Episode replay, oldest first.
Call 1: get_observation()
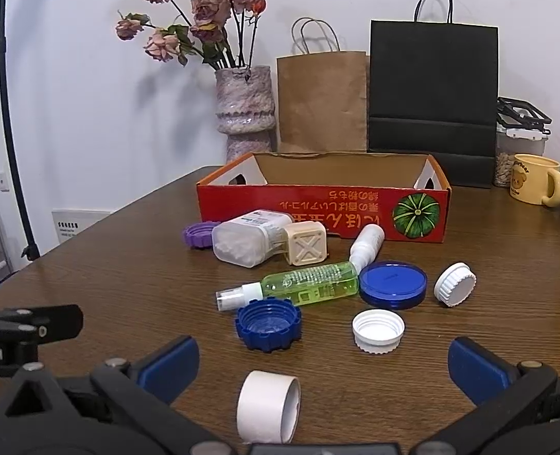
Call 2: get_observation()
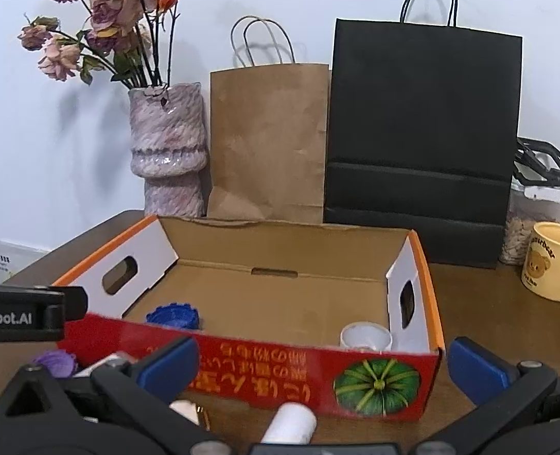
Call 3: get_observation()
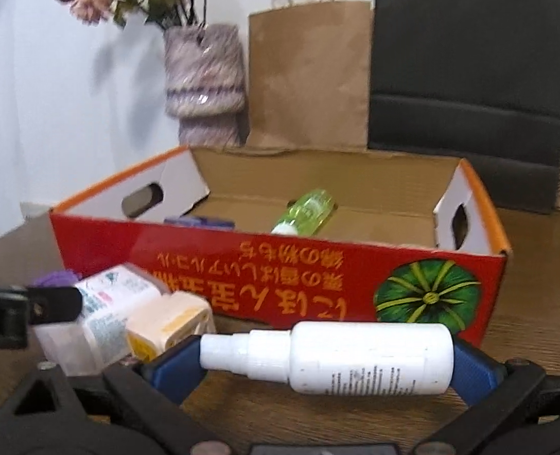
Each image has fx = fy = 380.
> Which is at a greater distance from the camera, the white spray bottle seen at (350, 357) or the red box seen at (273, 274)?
red box
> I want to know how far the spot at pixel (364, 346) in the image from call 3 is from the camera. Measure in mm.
120
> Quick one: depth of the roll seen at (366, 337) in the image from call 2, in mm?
324
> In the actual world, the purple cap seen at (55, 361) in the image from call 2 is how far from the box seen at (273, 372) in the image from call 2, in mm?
203
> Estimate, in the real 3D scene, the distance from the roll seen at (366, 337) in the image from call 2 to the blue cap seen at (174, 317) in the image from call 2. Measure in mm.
186
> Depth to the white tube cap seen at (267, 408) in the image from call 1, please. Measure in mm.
191
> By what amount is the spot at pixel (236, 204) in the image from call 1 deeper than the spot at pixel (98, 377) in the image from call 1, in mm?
430
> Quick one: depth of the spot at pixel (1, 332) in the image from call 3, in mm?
109
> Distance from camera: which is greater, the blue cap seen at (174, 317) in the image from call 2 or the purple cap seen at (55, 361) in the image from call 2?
blue cap
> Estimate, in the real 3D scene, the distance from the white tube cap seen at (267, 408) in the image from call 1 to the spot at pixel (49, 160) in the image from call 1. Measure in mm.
1418
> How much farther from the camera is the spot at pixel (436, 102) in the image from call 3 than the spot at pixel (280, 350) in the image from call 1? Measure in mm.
138
